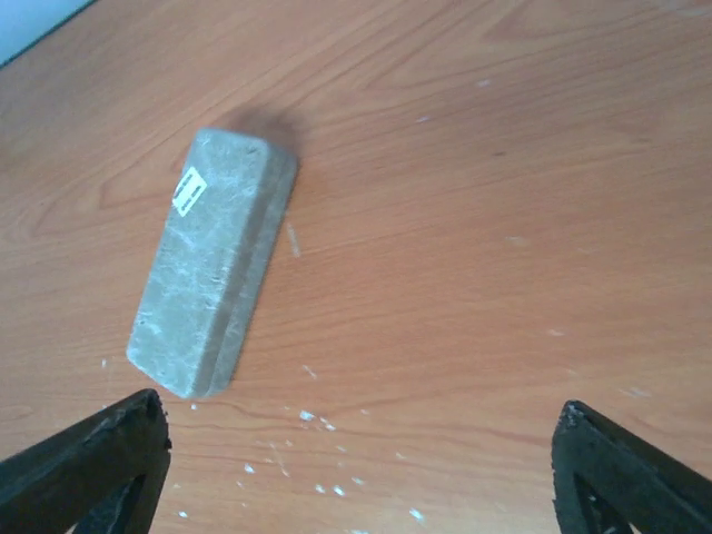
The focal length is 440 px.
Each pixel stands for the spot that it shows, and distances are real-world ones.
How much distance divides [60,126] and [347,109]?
0.324 meters

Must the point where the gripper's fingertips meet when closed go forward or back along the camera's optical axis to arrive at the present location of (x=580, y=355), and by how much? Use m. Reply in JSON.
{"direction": "forward", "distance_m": 0.096}

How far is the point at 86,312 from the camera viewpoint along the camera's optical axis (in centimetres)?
36.5

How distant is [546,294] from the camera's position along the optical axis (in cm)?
20.0

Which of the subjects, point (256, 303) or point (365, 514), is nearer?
point (365, 514)

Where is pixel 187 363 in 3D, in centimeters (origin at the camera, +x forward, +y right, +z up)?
(25.7, -10.0, -5.8)

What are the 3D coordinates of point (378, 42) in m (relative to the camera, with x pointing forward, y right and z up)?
(0.258, 0.014, 0.132)

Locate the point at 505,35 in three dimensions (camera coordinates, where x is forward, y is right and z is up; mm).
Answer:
(223, 78, 119)

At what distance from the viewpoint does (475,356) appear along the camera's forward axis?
0.212 m

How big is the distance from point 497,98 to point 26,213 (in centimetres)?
45.4

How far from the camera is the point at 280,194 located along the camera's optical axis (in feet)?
0.860

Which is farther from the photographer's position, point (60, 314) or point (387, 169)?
point (60, 314)

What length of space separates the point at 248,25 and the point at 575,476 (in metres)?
0.334

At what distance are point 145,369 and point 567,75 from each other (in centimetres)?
29.0

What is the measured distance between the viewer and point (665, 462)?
67 millimetres

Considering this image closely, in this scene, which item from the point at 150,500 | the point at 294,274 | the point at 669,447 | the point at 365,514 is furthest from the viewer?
the point at 294,274

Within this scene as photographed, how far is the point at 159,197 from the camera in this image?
0.336m

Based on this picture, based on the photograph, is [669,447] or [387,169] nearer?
[669,447]

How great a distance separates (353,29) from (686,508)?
27.9 cm

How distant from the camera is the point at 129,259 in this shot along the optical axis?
345 millimetres

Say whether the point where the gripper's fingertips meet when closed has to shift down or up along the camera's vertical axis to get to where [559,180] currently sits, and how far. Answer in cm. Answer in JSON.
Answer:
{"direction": "up", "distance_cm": 7.2}

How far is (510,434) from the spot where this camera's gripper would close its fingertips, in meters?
0.135

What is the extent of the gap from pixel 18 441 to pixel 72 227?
0.200m

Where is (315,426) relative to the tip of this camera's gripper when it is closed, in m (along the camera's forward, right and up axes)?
(0.154, -0.025, -0.060)

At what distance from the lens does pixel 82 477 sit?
0.071 metres

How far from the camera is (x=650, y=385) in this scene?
178mm

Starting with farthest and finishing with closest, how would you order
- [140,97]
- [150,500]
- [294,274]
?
[140,97] > [294,274] > [150,500]
